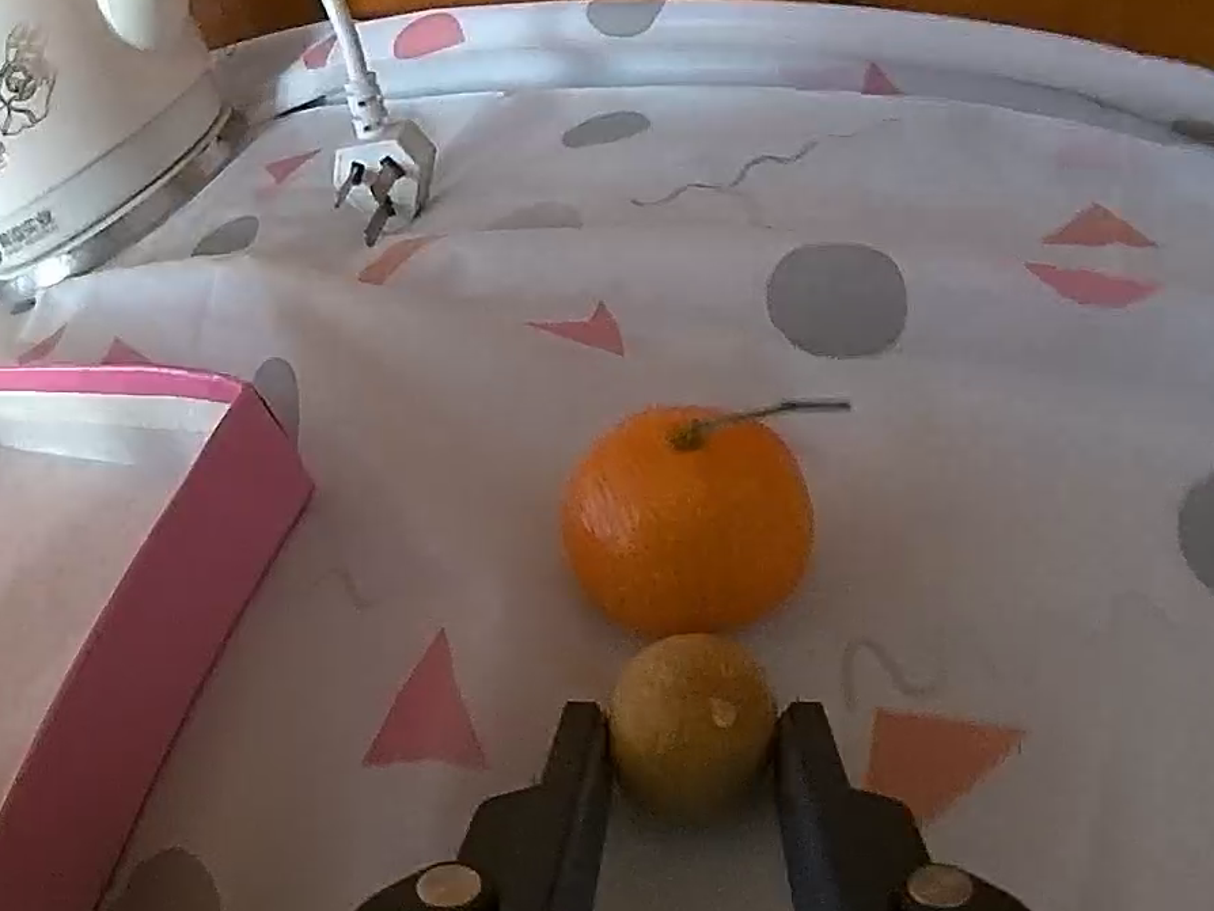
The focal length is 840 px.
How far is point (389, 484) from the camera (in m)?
0.162
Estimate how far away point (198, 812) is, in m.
0.120
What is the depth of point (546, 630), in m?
0.138
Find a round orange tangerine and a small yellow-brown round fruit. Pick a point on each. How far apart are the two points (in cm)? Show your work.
Round orange tangerine: at (690, 515), depth ~ 12.2 cm
Small yellow-brown round fruit: at (690, 735), depth ~ 10.7 cm
Offset across the image ~ 2.9 cm
Depth offset = 12.2 - 10.7 = 1.5 cm
Straight-line distance = sqrt(offset across the image**2 + depth offset**2) = sqrt(2.9**2 + 1.5**2) = 3.3 cm
